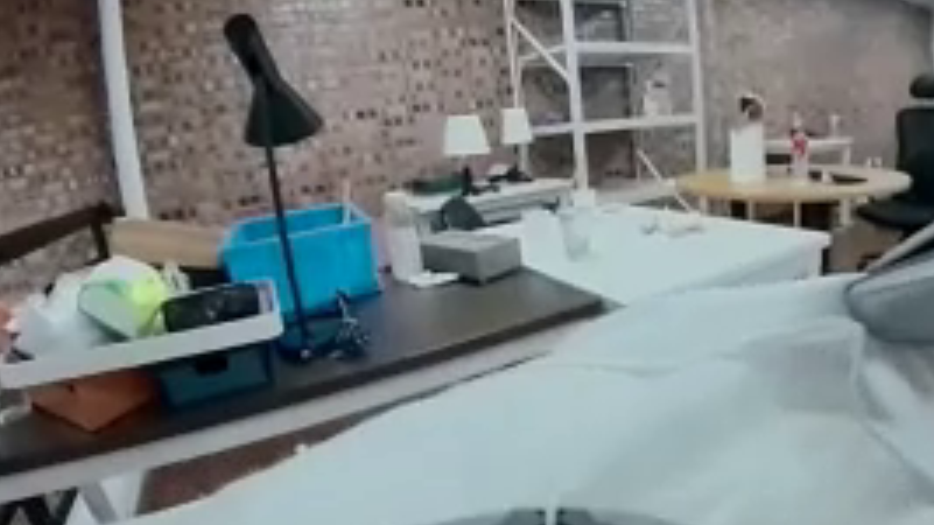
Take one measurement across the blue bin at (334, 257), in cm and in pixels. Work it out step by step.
Actual size ≈ 27.7 cm
Opposite edges: (232, 276), (372, 248)
Size in pixels = sqrt((372 - 232)^2 + (276 - 248)^2) = 143 px
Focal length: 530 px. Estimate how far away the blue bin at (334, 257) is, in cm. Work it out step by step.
Distance from the camera = focal length * actual size / size in pixels = 530 * 27.7 / 143 = 102.7 cm
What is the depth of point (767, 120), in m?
4.248
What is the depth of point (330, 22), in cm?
258.2
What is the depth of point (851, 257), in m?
3.416
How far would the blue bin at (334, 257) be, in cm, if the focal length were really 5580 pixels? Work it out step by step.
Distance from the camera = focal length * actual size / size in pixels = 5580 * 27.7 / 143 = 1080.9 cm
